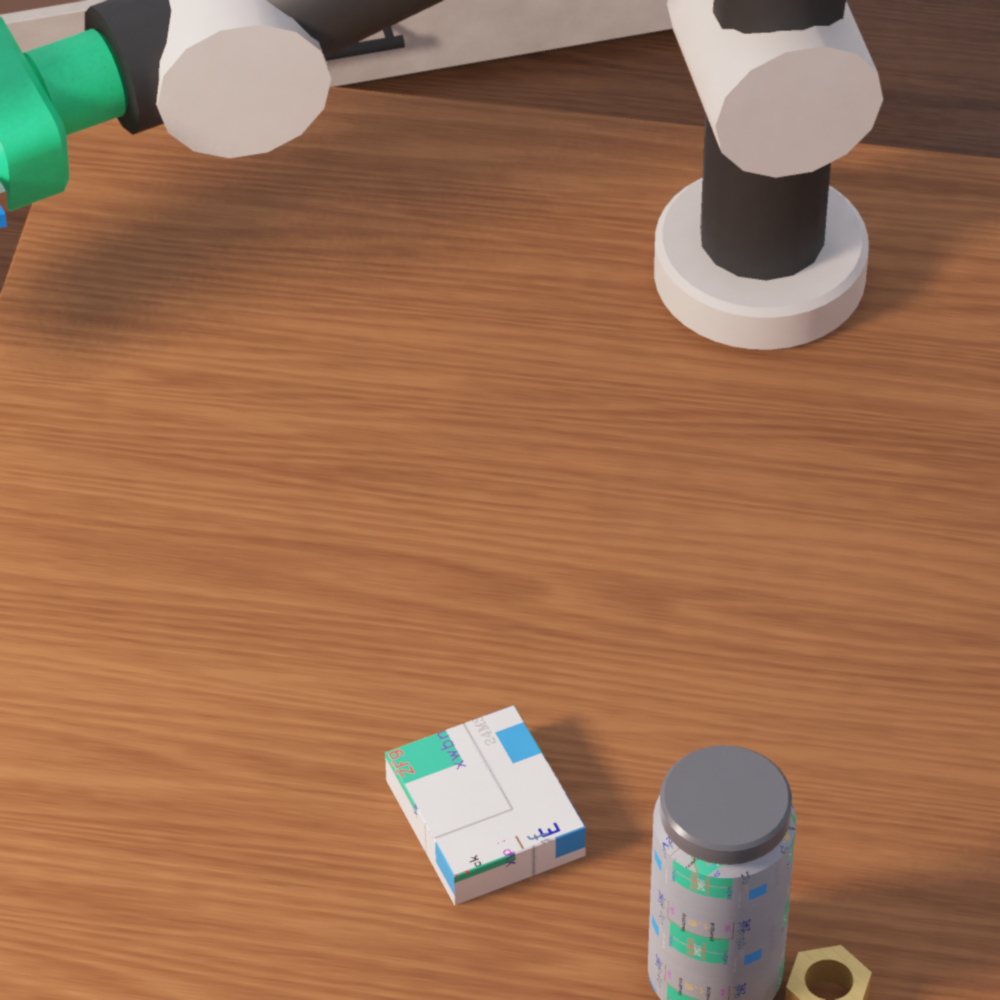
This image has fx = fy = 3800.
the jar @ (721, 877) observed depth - 1.8 m.
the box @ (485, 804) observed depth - 2.0 m.
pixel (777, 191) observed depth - 2.2 m.
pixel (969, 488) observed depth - 2.2 m.
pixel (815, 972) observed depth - 1.9 m.
